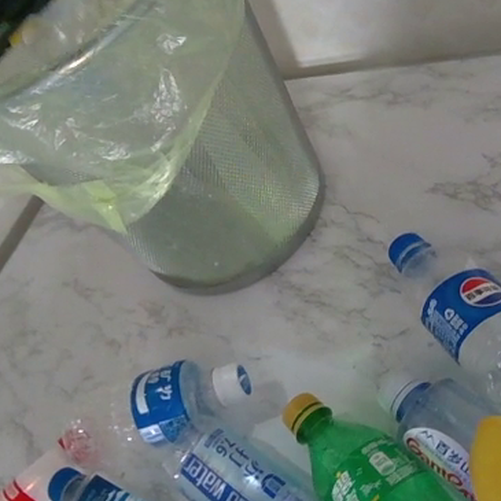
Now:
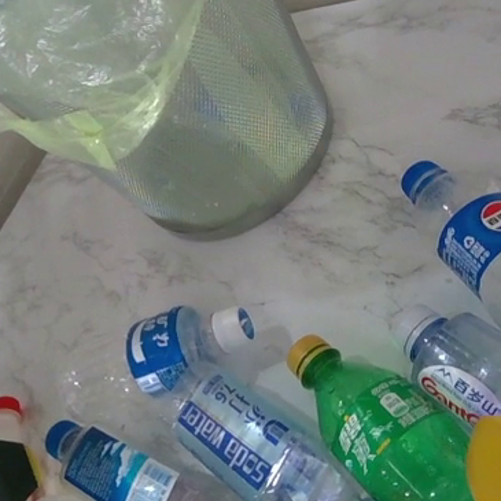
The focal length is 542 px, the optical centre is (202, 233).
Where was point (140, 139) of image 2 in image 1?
[150, 206]
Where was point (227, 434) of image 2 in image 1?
[227, 486]
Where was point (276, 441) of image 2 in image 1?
[273, 494]
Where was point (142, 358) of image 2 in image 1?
[145, 410]
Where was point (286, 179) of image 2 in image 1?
[281, 241]
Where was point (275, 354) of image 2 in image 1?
[270, 408]
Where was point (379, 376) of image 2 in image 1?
[368, 436]
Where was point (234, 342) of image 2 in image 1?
[232, 397]
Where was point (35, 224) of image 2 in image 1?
[35, 269]
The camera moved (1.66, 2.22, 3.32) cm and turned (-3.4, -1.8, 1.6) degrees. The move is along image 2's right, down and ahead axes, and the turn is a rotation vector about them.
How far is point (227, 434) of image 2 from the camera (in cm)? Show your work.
Match in image 1: (227, 486)
Lens distortion: small
Without the rotation = (227, 486) rotated by (3.4, 1.8, -1.6) degrees = (250, 447)
Shift in x = 250 - 227 = 23 px
Pixels from centre = 250 - 202 = 48 px
Depth = (focal length * move right - pixels from centre * move ahead) / shift = (542 * 1.66 - 48 * 3.32) / 23 = (899.72 - 159.36) / 23 = 740.36 / 23 = 32.2 cm
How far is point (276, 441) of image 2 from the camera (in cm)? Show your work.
Match in image 1: (273, 494)
Lens distortion: small
Without the rotation = (273, 494) rotated by (3.4, 1.8, -1.6) degrees = (295, 454)
Shift in x = 295 - 276 = 19 px
Pixels from centre = 295 - 202 = 93 px
Depth = (focal length * move right - pixels from centre * move ahead) / shift = (542 * 1.66 - 93 * 3.32) / 19 = (899.72 - 308.76) / 19 = 590.96 / 19 = 31.1 cm
